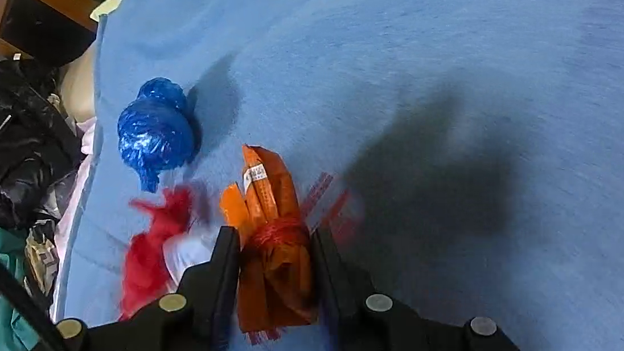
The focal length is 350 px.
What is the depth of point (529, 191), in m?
0.103
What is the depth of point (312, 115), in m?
0.208
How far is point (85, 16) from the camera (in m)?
0.828
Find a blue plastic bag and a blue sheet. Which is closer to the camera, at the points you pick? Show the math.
Blue plastic bag: pixel (155, 129), depth: about 26.7 cm
Blue sheet: pixel (475, 29), depth: about 14.5 cm
Compare the depths: 14.5 < 26.7
Closer to the camera: blue sheet
